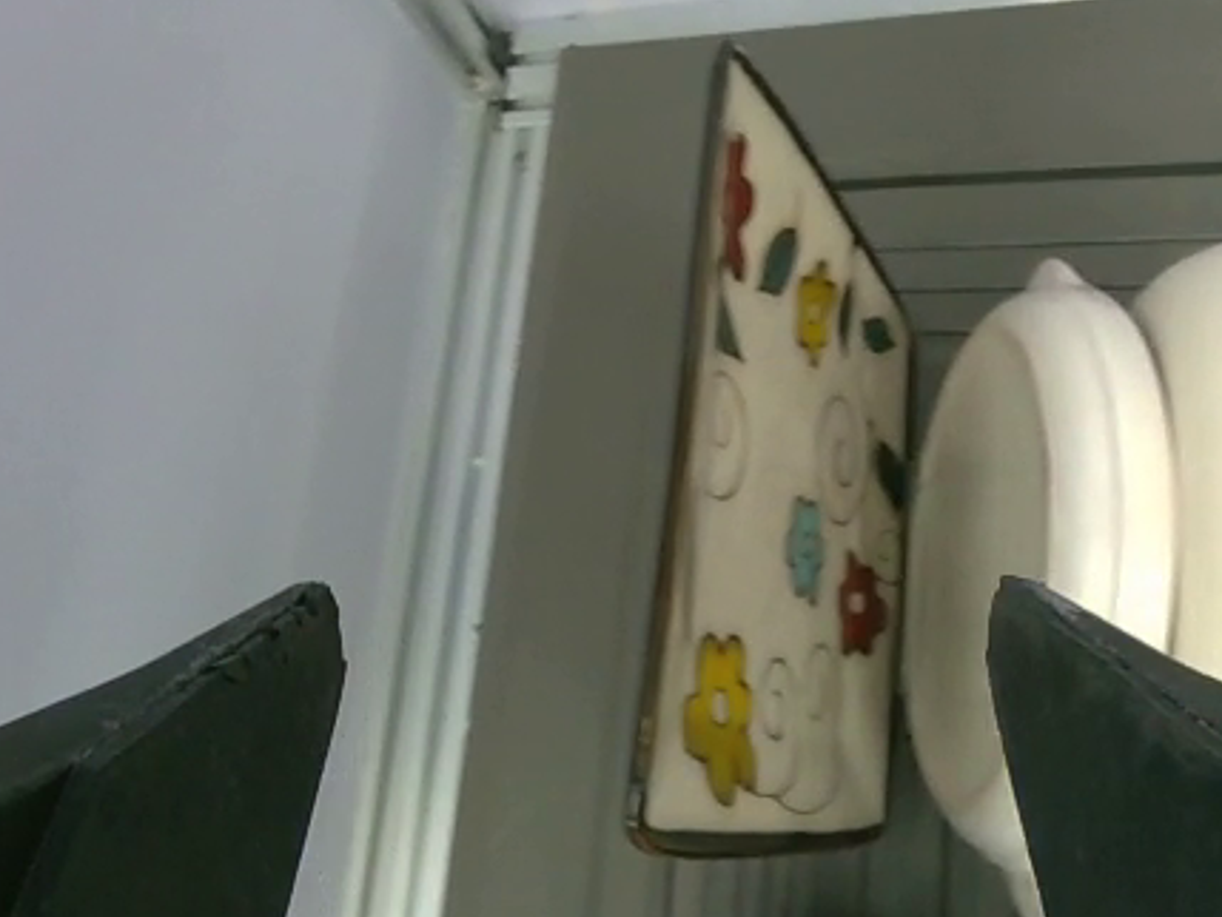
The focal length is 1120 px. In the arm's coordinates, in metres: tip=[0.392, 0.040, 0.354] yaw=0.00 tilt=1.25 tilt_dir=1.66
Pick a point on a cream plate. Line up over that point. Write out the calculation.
Cream plate: at (1217, 317)
Spot straight below the gripper: (866, 784)
Offset right in the picture ≈ 0.111 m
Offset up in the picture ≈ 0.105 m
Picture right, in the arm's axes = (cos(yaw), sin(yaw)) = (cos(0.00), sin(0.00)) = (1.000, 0.000)
Picture up, in the arm's axes = (-sin(yaw), cos(yaw)) = (0.000, 1.000)
Move = offset right · picture right + offset up · picture up = 0.111 · (1.000, 0.000) + 0.105 · (0.000, 1.000) = (0.111, 0.105) m
Goal = tip + move = (0.392, 0.040) + (0.111, 0.105) = (0.503, 0.145) m
Length of the move = √(0.111² + 0.105²) = 0.153 m
Lined up before moving (within 0.02 m)? 0.153 ≥ 0.02, so no
